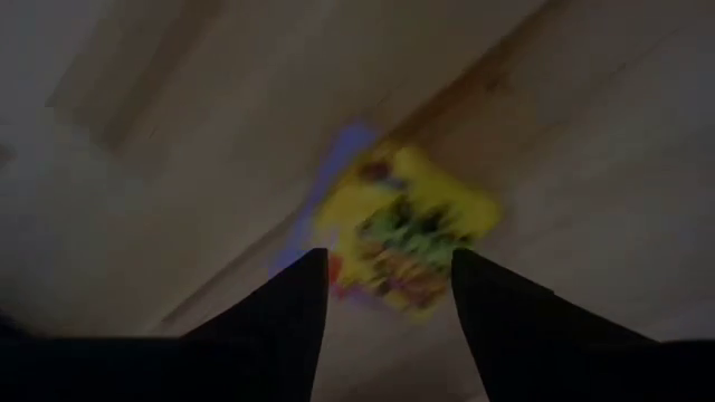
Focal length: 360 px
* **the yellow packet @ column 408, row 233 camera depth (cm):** 13.3
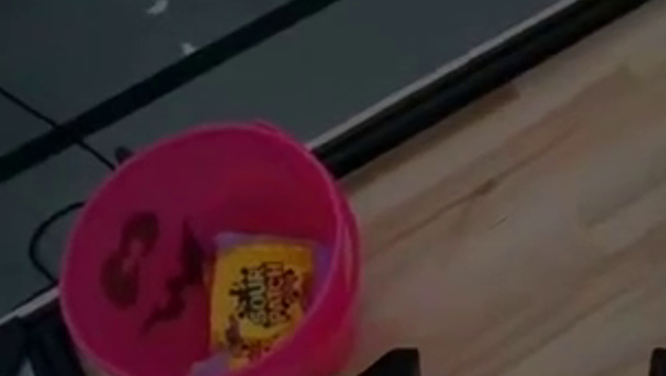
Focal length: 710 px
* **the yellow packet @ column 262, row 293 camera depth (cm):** 43.6
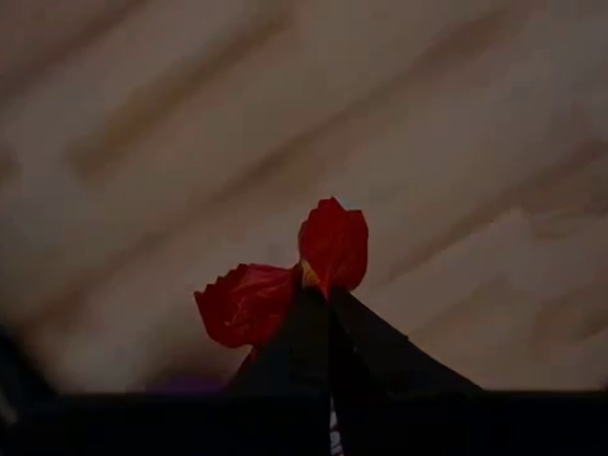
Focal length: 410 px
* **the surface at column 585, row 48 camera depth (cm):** 32.1
